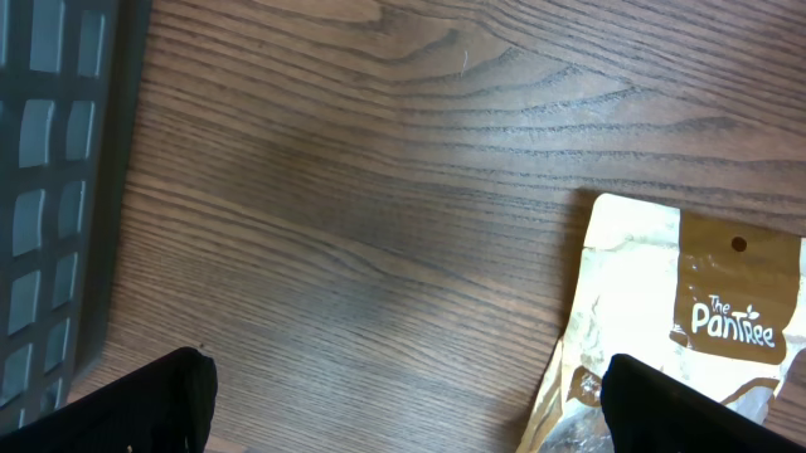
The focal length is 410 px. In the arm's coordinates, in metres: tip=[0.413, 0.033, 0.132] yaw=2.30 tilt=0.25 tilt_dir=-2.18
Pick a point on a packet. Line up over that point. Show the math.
Packet: at (689, 297)
Where the gripper would land: (418, 235)
Error right in the image: about 0.133 m
Error up in the image: about -0.021 m
Image right, in the arm's axes = (cos(yaw), sin(yaw)) = (cos(2.30), sin(2.30)) = (-0.666, 0.746)
Image up, in the arm's axes = (-sin(yaw), cos(yaw)) = (-0.746, -0.666)
Move = error right * image right + error up * image up = 0.133 * (-0.666, 0.746) + (-0.021) * (-0.746, -0.666) = (-0.073, 0.113) m
Target = tip + move = (0.413, 0.033) + (-0.073, 0.113) = (0.340, 0.146) m
Distance to move = sqrt((-0.073)^2 + 0.113^2) = 0.135 m
Lined up before the move (within 0.02 m)? 0.135 >= 0.02, so no
